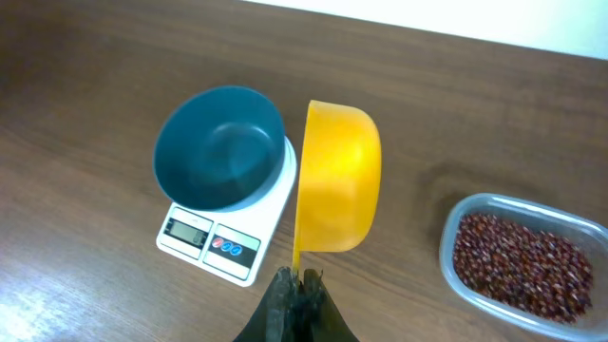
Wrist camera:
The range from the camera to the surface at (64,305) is 43.2 centimeters.
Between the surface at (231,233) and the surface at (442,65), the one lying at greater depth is the surface at (442,65).
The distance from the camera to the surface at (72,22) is 68.0 centimeters.
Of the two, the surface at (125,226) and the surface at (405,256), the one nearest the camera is the surface at (405,256).
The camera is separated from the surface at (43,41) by 67.0 centimeters.
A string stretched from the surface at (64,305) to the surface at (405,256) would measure 47.7 centimeters.
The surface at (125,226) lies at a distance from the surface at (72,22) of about 52.7 centimeters.
